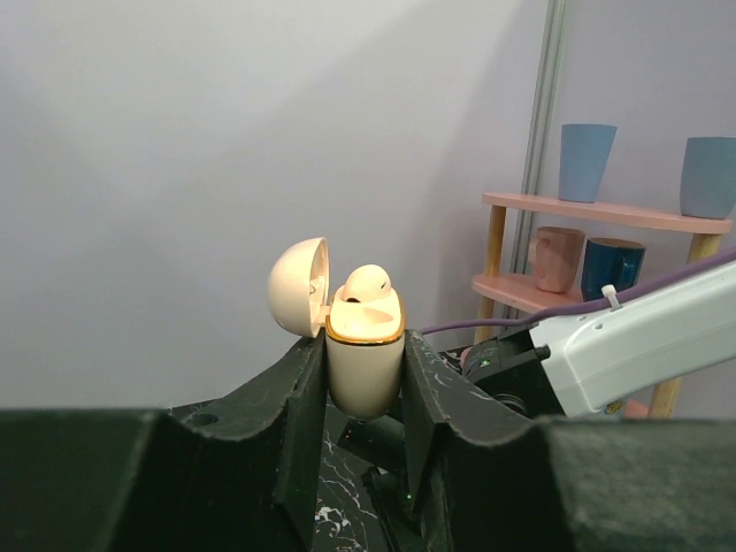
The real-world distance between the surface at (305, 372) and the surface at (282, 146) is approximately 66.3 cm.
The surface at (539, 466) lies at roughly 3.7 cm from the camera.
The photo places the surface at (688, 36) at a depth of 72.1 cm.
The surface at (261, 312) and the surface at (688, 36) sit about 83.6 cm from each other.
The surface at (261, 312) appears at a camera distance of 77.0 cm.
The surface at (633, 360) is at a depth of 28.2 cm.
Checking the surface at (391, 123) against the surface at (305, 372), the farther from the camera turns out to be the surface at (391, 123).
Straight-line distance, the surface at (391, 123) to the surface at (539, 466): 81.7 cm.
